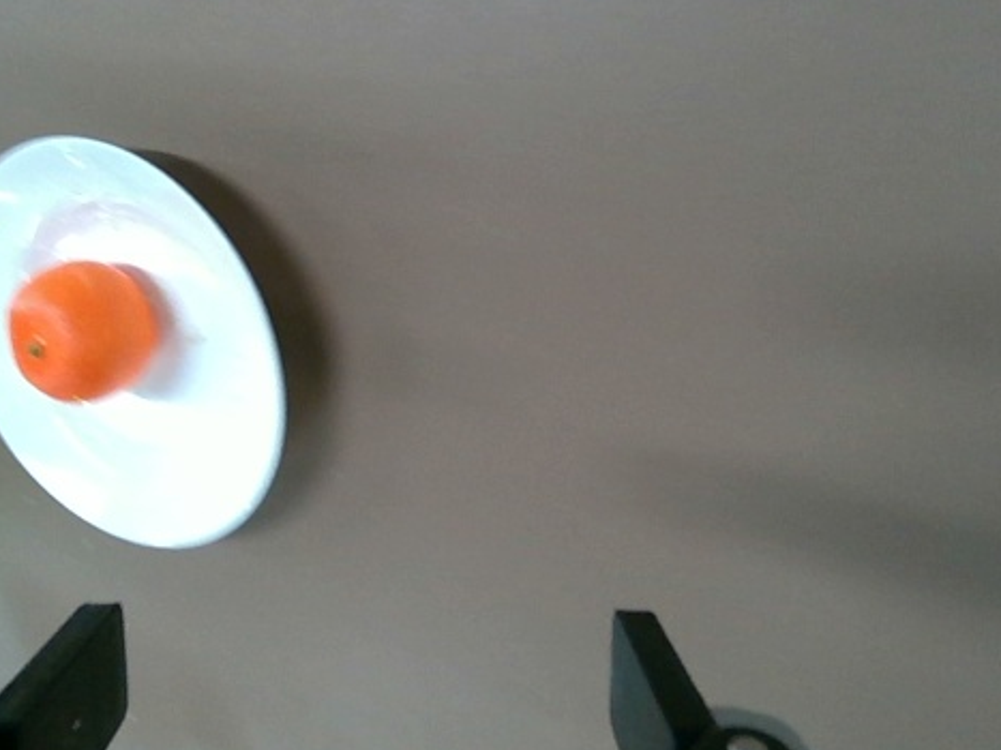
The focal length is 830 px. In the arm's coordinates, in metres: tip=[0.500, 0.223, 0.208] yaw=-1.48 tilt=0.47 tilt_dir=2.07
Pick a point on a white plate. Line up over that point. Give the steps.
White plate: at (163, 461)
Where the gripper would land: (615, 331)
Error right in the picture ~ -0.250 m
Error up in the picture ~ -0.105 m
Picture right, in the arm's axes = (cos(yaw), sin(yaw)) = (cos(-1.48), sin(-1.48)) = (0.091, -0.996)
Picture up, in the arm's axes = (-sin(yaw), cos(yaw)) = (0.996, 0.091)
Move = error right * picture right + error up * picture up = -0.250 * (0.091, -0.996) + (-0.105) * (0.996, 0.091) = (-0.127, 0.239) m
Target = tip + move = (0.500, 0.223) + (-0.127, 0.239) = (0.373, 0.462) m
Length of the move = sqrt((-0.127)**2 + 0.239**2) = 0.271 m
Lined up already (within 0.02 m)? 0.271 >= 0.02, so no
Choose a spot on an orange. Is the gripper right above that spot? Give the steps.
Orange: at (84, 318)
Where the gripper would land: (615, 331)
Error right in the picture ~ -0.250 m
Error up in the picture ~ -0.007 m
Picture right, in the arm's axes = (cos(yaw), sin(yaw)) = (cos(-1.48), sin(-1.48)) = (0.091, -0.996)
Picture up, in the arm's axes = (-sin(yaw), cos(yaw)) = (0.996, 0.091)
Move = error right * picture right + error up * picture up = -0.250 * (0.091, -0.996) + (-0.007) * (0.996, 0.091) = (-0.030, 0.248) m
Target = tip + move = (0.500, 0.223) + (-0.030, 0.248) = (0.470, 0.471) m
Length of the move = sqrt((-0.030)**2 + 0.248**2) = 0.250 m
Lined up (within 0.02 m)? 0.250 >= 0.02, so no
